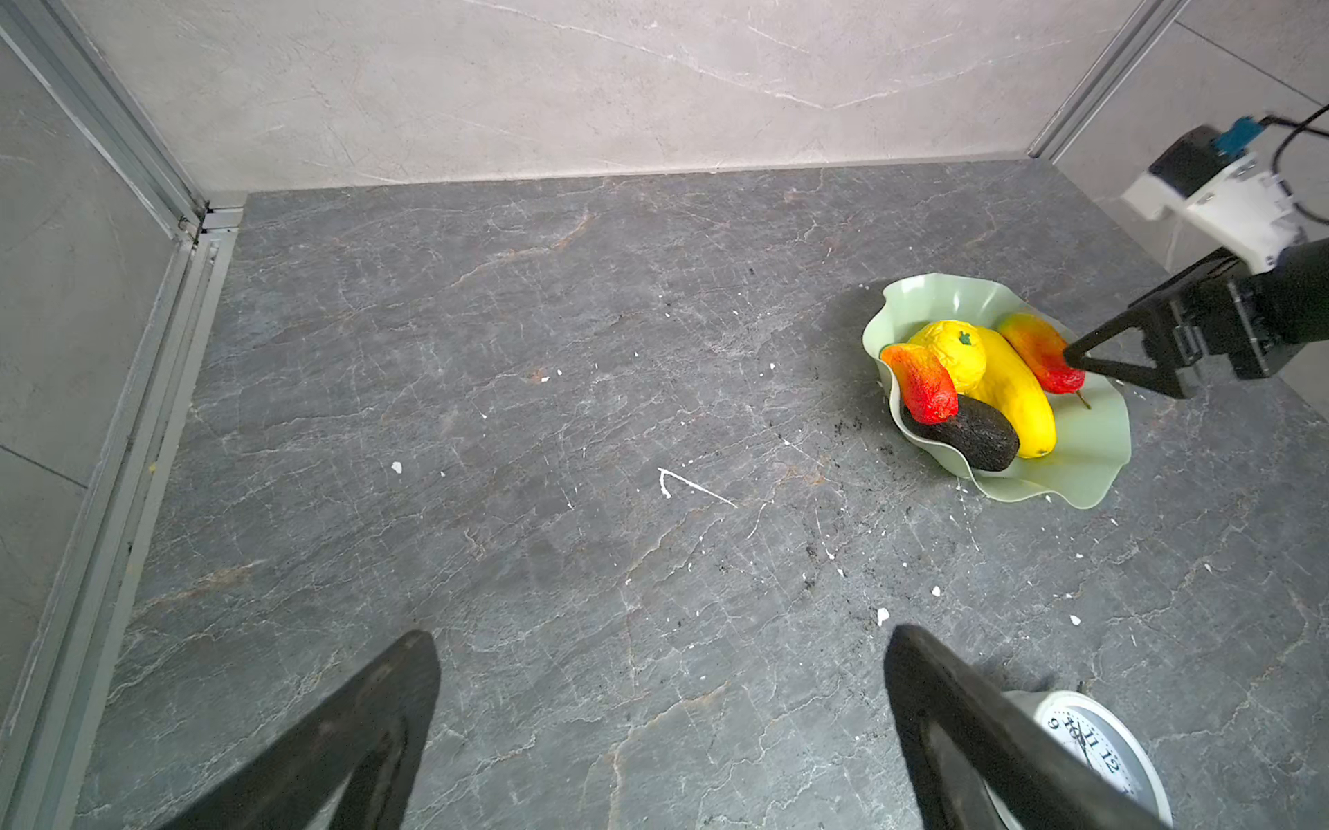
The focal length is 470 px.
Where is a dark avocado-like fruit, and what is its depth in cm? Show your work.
Position in the image: (976, 430)
Opposite edges: (950, 445), (976, 399)
Apparent size = √((976 − 950)² + (445 − 399)²) = 53 px
True size ≈ 4.3 cm
Depth = focal length × true size / apparent size = 470 × 4.3 / 53 = 38.1 cm
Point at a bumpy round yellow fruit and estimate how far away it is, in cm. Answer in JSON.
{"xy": [948, 338], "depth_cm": 41.4}
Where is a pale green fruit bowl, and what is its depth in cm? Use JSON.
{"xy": [1077, 471], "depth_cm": 37.7}
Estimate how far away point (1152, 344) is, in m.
0.32
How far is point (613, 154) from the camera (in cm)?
56.6
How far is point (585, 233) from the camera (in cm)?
51.1
